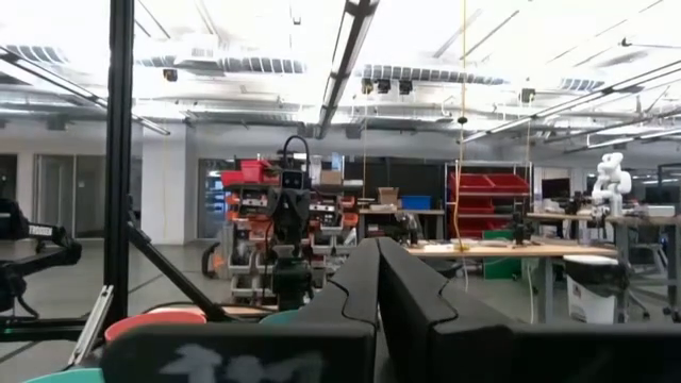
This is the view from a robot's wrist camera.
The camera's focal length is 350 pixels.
What distance is the surface at column 478, row 56 from the camera at?
A. 438 cm
B. 216 cm
C. 308 cm
D. 152 cm
-> A
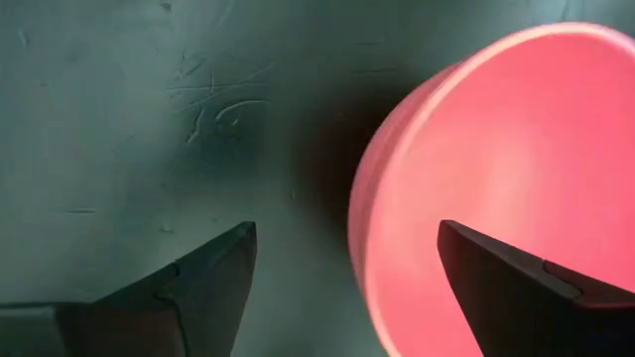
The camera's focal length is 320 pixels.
What distance is the surface at column 535, row 150 from the camera at?
A. 9 cm
B. 38 cm
C. 15 cm
D. 24 cm
-> C
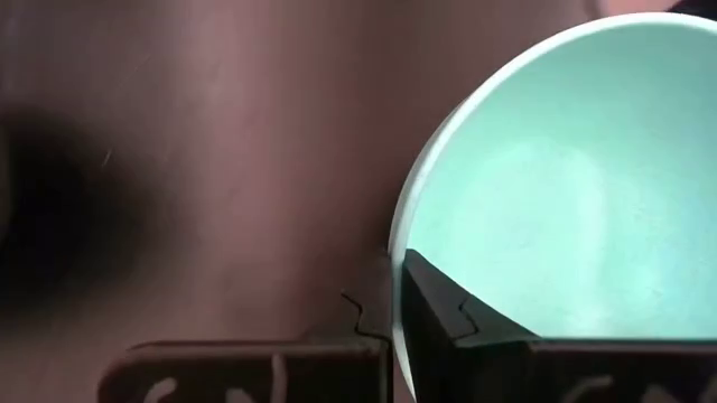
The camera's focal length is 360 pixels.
What distance is the surface at column 17, row 282 from the camera at?
A. 28 cm
B. 16 cm
C. 9 cm
-> B
